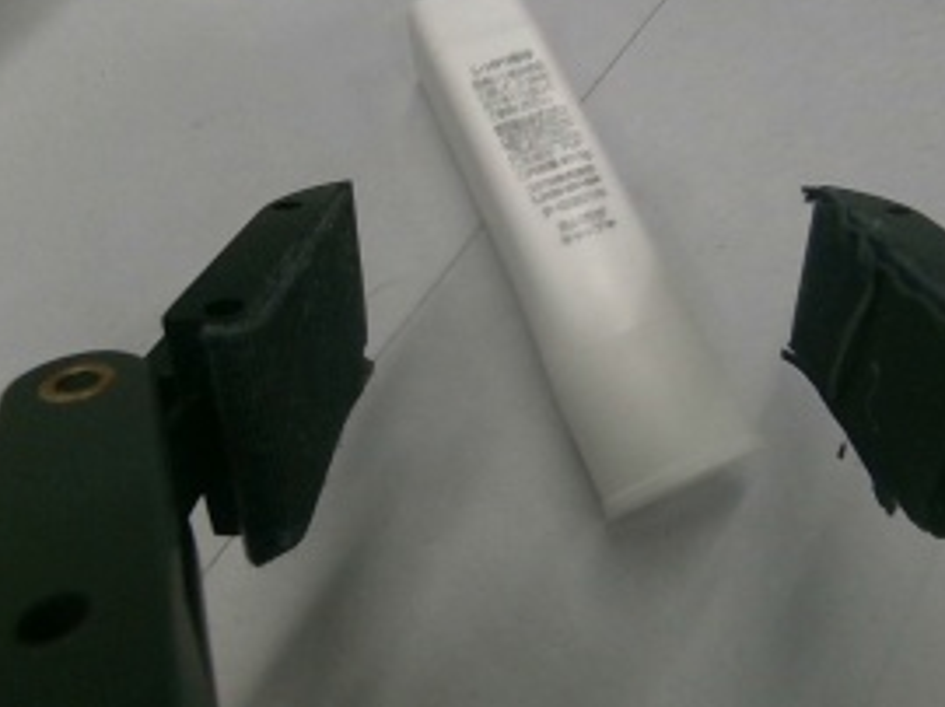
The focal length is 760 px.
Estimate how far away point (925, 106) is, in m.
0.15
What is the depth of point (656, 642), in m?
0.11
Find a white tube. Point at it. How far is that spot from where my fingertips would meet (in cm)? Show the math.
Where the fingertips would meet: at (565, 278), depth ~ 10.8 cm
White tube: at (659, 425), depth ~ 10.1 cm
Ahead = object depth - fingertip depth = 10.1 - 10.8 = -0.7 cm
Right of the fingertips ~ 1.2 cm
Down from the fingertips ~ 2.0 cm
Distance = sqrt(ahead**2 + right**2 + down**2) = sqrt((-0.7)**2 + 1.2**2 + 2.0**2) = 2.4 cm
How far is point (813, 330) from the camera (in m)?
0.11
